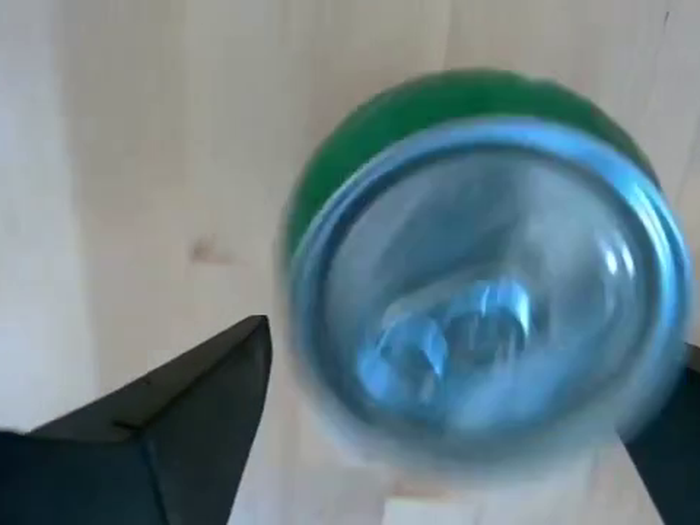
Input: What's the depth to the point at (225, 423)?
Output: Somewhere near 87 mm.
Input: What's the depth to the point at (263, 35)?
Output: Somewhere near 166 mm.
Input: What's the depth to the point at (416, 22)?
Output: Somewhere near 159 mm.
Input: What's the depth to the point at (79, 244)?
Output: Somewhere near 202 mm.
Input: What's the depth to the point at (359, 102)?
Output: Somewhere near 170 mm.
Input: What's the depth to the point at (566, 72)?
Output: Somewhere near 159 mm.
